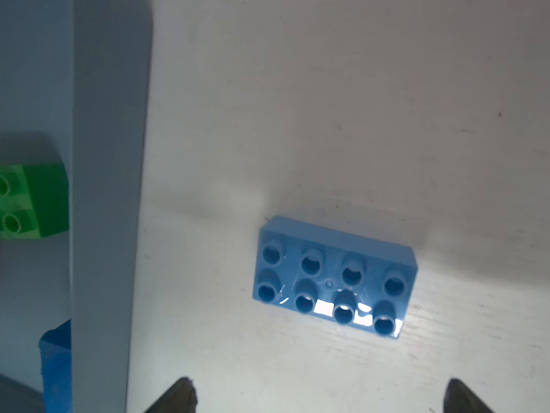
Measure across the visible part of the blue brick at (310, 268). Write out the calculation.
True size ≈ 5.8 cm
Endpoints: (257, 255), (410, 294)
Size in the image = √((410 − 257)² + (294 − 255)²) = 158 px
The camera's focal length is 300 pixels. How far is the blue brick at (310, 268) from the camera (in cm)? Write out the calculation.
Distance = focal length × true size / size in the image = 300 × 5.8 / 158 = 11.0 cm
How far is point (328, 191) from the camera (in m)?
0.128
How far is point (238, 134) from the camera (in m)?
0.128
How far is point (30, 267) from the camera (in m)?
0.173
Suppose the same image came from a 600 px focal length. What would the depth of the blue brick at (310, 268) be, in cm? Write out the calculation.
Distance = focal length × true size / size in the image = 600 × 5.8 / 158 = 22.0 cm
